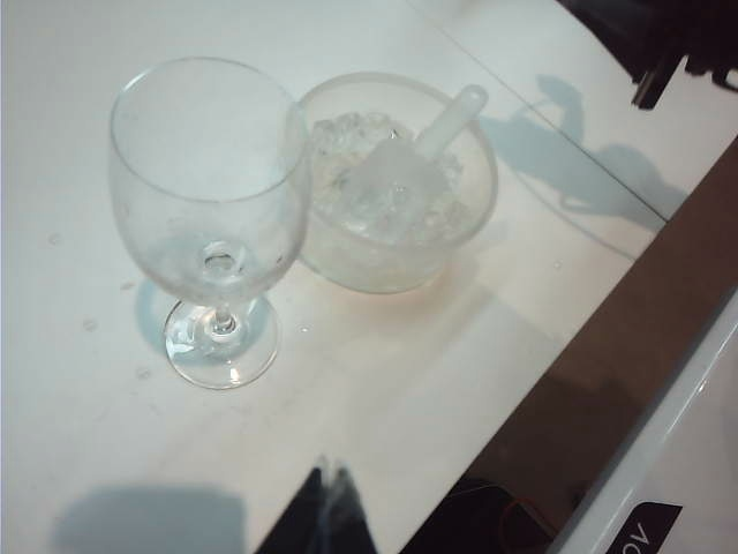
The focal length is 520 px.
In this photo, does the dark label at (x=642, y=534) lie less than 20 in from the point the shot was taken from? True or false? True
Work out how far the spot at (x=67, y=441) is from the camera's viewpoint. Approx. 11.9 in
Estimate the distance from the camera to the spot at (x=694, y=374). Approx. 17.7 in
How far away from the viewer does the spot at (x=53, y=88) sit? Approx. 16.1 in
